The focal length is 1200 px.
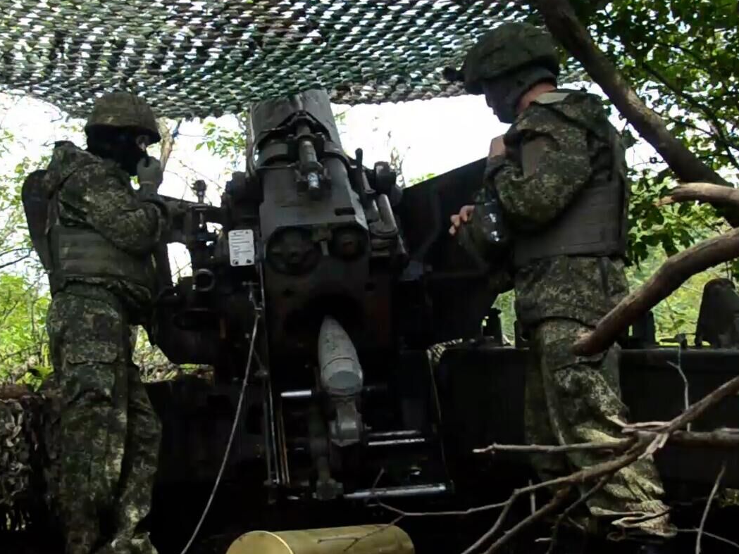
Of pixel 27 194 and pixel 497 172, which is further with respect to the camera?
pixel 27 194

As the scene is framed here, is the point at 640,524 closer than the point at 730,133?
Yes

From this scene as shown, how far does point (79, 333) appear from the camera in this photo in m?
6.41

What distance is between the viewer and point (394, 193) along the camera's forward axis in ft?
23.7

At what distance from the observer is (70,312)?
6.44m

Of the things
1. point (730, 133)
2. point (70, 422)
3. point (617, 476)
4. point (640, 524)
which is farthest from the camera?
point (730, 133)

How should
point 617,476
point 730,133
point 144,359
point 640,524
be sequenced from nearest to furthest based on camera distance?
point 640,524, point 617,476, point 730,133, point 144,359

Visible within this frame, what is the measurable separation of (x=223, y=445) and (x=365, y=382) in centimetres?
105

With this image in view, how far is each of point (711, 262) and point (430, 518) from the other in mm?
5158

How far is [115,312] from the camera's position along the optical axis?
6525 mm

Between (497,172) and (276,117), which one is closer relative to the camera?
(497,172)

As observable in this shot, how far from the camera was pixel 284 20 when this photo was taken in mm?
6750

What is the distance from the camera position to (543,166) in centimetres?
539

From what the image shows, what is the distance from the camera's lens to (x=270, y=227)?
6.45 m

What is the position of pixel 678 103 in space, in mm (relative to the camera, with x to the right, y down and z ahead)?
(1883, -1063, 7499)

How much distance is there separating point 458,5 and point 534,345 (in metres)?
2.19

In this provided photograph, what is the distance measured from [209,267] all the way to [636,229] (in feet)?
9.47

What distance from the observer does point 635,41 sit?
274 inches

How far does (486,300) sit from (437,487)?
124 centimetres

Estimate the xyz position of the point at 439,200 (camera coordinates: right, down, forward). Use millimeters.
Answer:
(416, -457, 7183)

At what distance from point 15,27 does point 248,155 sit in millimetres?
1541

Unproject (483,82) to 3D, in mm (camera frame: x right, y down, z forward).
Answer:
(558, -957, 5967)

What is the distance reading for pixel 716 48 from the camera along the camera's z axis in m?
7.31
